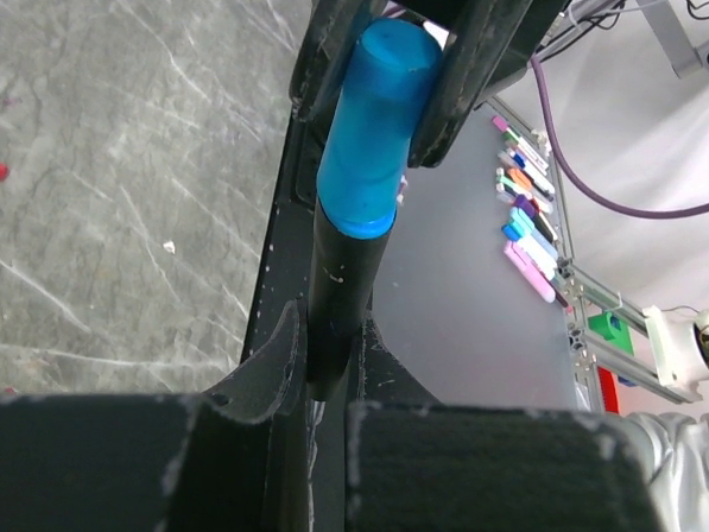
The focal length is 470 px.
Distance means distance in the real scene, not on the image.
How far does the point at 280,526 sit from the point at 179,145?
0.364m

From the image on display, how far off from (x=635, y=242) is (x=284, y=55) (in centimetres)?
125.6

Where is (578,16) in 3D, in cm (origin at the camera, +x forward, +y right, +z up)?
(61.3, 30.2, 33.6)

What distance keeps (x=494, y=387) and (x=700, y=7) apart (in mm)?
589

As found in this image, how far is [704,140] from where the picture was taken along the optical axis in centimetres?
96.3

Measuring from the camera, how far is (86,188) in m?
0.317

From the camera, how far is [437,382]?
47.3cm

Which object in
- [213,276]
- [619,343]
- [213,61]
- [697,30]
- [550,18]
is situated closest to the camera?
[550,18]

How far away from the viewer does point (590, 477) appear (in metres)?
0.032

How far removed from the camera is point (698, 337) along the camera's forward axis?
0.823 m

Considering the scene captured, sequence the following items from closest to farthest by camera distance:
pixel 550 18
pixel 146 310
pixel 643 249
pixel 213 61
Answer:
pixel 550 18, pixel 146 310, pixel 213 61, pixel 643 249

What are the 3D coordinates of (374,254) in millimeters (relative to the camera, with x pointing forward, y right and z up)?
(105, 5, 3)

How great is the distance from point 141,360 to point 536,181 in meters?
0.689

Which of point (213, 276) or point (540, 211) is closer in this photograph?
point (213, 276)

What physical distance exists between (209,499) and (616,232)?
1.485 meters

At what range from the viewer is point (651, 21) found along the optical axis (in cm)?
62.8

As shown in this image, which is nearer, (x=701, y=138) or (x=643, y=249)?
(x=701, y=138)

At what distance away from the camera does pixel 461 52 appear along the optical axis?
6.4cm

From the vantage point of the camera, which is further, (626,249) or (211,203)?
(626,249)

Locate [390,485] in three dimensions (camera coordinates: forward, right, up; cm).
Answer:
(3.1, 0.2, -1.5)

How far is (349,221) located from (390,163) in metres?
0.016

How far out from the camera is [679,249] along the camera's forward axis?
1.369m

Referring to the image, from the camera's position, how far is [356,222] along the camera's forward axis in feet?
0.301
